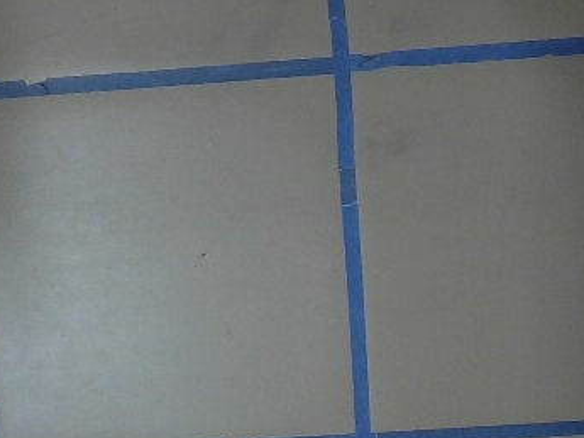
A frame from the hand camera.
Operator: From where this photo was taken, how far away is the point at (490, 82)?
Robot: approximately 0.467 m
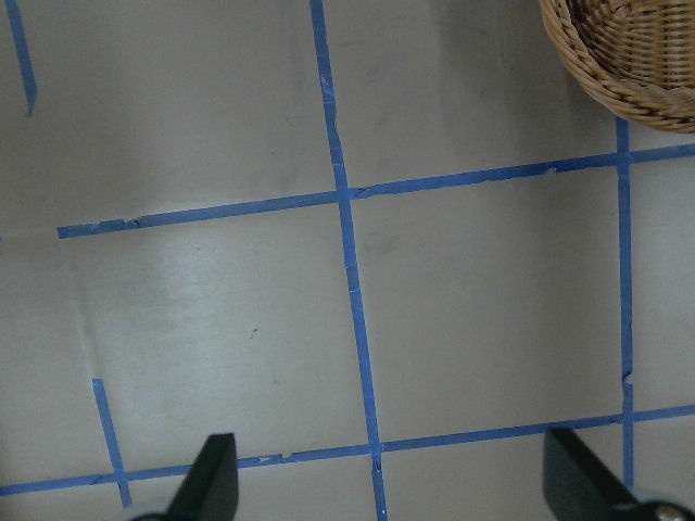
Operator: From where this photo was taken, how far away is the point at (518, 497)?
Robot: approximately 0.486 m
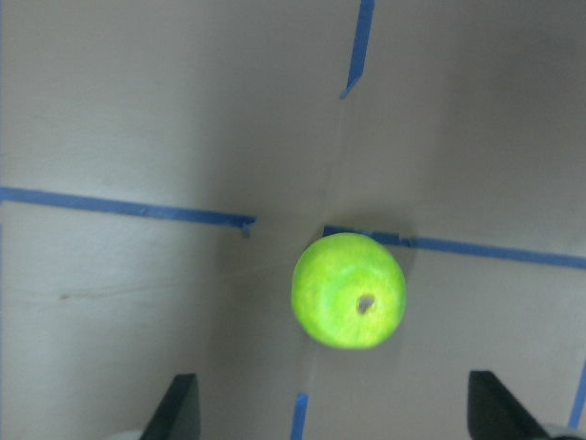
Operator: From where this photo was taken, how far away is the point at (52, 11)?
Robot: approximately 0.290 m
